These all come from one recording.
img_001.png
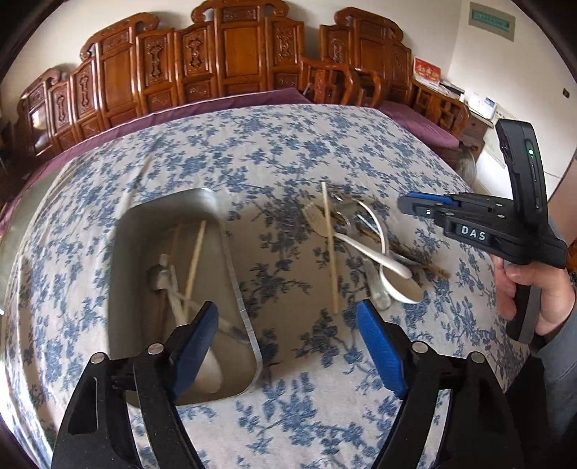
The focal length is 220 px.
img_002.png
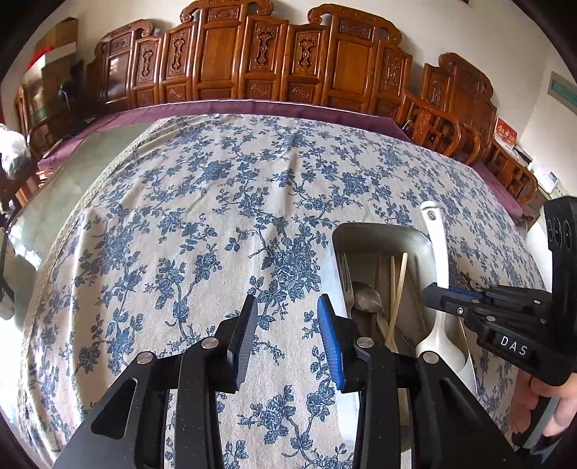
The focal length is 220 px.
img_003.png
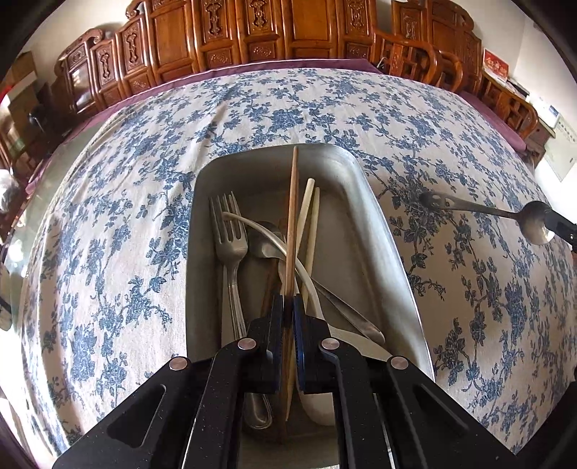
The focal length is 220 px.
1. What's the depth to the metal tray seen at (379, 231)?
The metal tray seen at (379, 231) sits about 13.6 centimeters away.
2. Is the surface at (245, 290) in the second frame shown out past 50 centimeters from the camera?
nope
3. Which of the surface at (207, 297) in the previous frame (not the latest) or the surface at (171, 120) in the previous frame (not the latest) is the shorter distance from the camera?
Pretty sure it's the surface at (207, 297) in the previous frame (not the latest).
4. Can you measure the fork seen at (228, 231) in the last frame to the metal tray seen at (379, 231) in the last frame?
Estimated: 10.8 centimeters.
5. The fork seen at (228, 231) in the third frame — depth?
Roughly 16.4 centimeters.
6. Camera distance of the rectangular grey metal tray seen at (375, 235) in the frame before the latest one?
The rectangular grey metal tray seen at (375, 235) in the frame before the latest one sits about 22.5 centimeters away.
